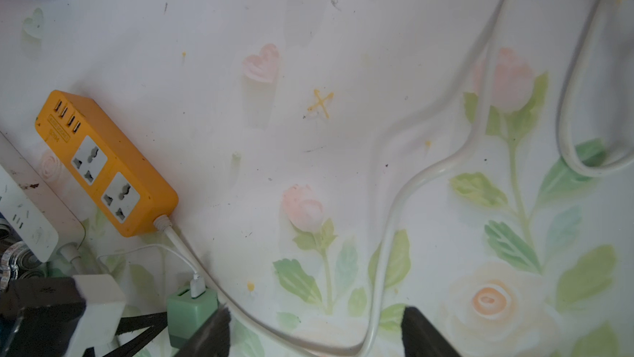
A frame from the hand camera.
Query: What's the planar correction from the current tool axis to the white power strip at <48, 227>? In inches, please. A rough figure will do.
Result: 11 in to the left, 3 in down
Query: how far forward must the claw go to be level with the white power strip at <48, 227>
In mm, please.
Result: 146 mm
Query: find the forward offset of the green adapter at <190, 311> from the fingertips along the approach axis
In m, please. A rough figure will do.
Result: 0.08 m
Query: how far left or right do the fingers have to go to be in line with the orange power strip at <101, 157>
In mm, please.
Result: 208 mm to the left
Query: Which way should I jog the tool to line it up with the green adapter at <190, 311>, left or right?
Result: Left
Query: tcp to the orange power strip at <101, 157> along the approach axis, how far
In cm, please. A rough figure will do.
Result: 15 cm
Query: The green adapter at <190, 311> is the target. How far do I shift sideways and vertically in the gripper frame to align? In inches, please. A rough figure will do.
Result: 4 in to the left, 4 in down
